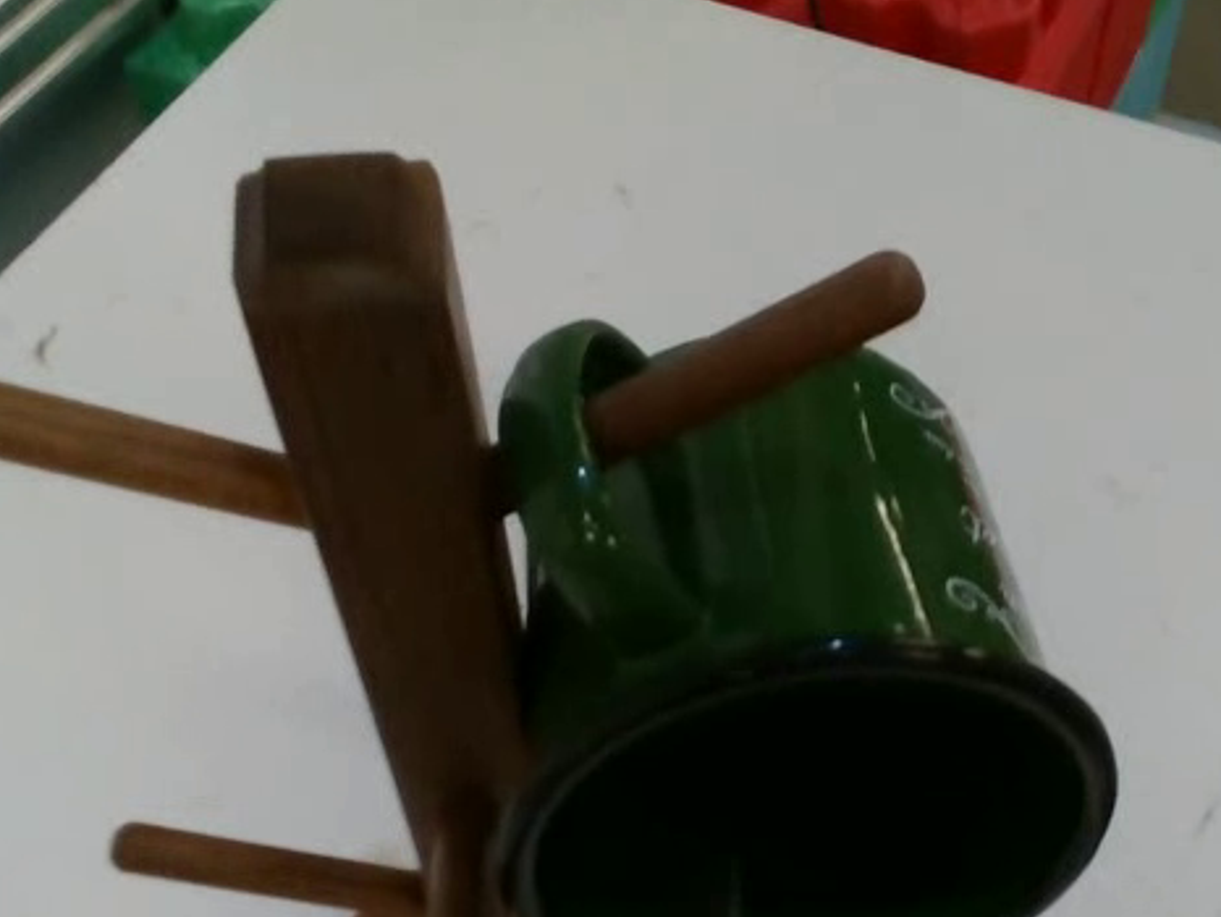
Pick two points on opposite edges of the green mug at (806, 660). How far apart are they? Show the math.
Physical size: about 7.5 cm
Opposite edges: (523, 662), (1037, 659)
Size in pixels = sqrt((1037 - 523)^2 + (662 - 659)^2) = 514 px
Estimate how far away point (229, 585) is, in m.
0.535
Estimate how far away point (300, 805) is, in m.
0.489
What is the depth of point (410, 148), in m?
0.667
